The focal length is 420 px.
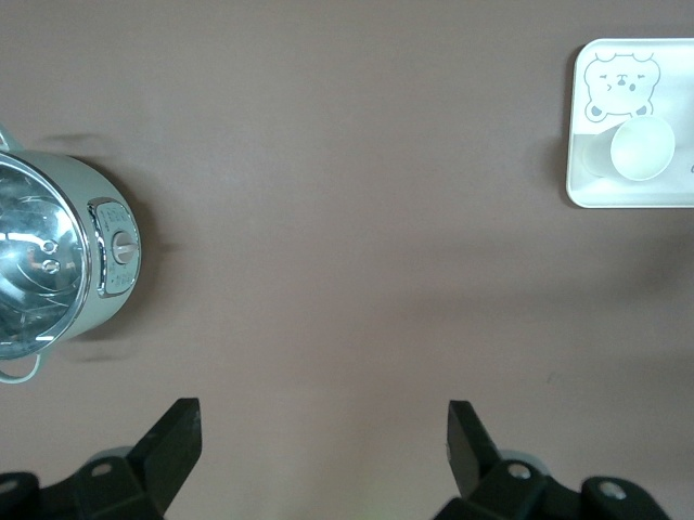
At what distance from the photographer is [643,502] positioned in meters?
0.09

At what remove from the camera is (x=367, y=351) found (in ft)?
2.05

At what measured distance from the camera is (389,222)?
1.951 feet

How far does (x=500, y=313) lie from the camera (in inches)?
24.26

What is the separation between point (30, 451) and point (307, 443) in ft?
1.40

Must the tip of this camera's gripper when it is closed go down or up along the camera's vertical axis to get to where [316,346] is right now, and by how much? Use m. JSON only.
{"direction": "down", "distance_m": 0.058}

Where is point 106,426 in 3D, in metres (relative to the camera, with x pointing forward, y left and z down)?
(0.639, 0.374, 0.248)

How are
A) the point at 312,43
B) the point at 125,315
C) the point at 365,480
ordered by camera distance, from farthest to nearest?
the point at 365,480
the point at 125,315
the point at 312,43

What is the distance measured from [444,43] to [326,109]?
0.18 meters

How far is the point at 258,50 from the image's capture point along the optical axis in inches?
21.94

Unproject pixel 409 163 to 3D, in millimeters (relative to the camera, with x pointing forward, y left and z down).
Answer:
(582, -82, -141)

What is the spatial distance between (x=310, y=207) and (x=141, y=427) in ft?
1.40

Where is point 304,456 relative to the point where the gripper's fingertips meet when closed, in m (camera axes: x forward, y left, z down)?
(0.485, 0.061, 0.236)

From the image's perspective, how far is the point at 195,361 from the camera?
0.62m

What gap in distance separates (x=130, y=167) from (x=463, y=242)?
1.570 ft

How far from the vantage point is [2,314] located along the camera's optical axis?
0.53 metres

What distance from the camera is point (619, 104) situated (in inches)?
22.43

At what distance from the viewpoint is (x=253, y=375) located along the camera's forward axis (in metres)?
0.63

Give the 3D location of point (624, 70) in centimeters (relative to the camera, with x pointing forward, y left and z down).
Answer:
(56.3, -36.9, -26.2)

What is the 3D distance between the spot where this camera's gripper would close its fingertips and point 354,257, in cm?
44.4

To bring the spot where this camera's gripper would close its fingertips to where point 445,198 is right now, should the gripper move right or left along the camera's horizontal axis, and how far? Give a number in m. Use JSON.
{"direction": "right", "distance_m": 0.143}

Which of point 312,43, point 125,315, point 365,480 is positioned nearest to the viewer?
point 312,43

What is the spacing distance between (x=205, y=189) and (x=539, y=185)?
0.47 metres

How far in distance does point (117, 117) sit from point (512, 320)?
0.63 m

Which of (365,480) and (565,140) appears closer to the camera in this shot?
(565,140)

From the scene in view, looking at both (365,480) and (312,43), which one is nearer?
(312,43)

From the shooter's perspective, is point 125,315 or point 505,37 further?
point 125,315
